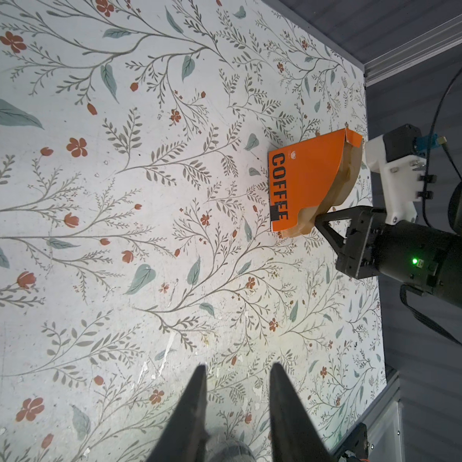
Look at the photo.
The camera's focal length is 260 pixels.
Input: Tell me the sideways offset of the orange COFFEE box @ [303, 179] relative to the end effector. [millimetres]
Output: Maybe 90 millimetres to the right.
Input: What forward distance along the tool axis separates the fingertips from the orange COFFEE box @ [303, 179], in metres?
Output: Still 0.268 metres.
